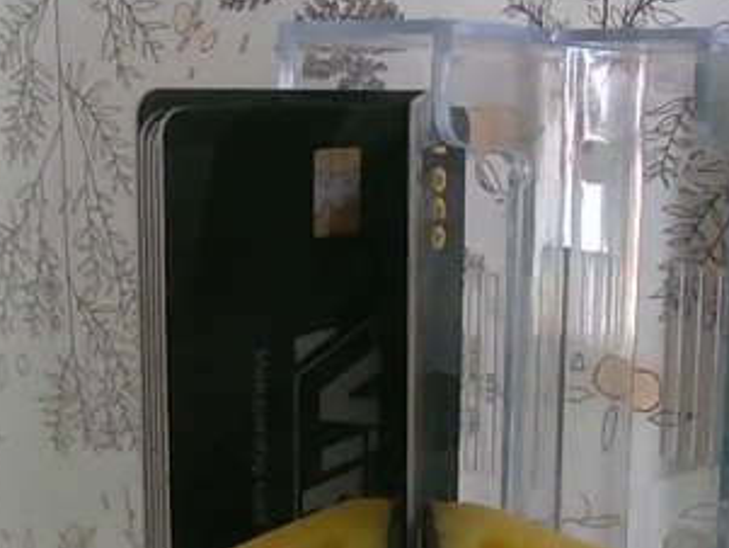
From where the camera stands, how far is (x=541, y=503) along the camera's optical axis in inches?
8.54

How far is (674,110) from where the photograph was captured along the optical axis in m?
0.187

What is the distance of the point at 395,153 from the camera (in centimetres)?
12.4

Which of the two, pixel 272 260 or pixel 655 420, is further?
pixel 655 420

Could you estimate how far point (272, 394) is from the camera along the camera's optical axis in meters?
0.115

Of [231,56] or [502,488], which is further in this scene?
[231,56]

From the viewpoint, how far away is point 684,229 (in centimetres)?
18.9

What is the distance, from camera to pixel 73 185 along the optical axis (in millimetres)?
283

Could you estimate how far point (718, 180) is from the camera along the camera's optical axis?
0.184 metres

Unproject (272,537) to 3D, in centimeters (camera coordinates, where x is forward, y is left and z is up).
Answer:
(8.3, 0.8, -2.2)

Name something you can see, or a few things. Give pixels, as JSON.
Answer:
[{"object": "clear tray", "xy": [628, 248]}]

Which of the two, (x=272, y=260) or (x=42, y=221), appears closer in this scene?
(x=272, y=260)

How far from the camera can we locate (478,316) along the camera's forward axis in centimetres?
21.7

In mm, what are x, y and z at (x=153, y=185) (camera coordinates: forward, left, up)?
(99, 22, 9)

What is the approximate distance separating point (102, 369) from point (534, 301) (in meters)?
0.141

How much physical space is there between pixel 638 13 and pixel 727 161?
0.035 m

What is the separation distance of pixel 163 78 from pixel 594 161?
4.88 inches
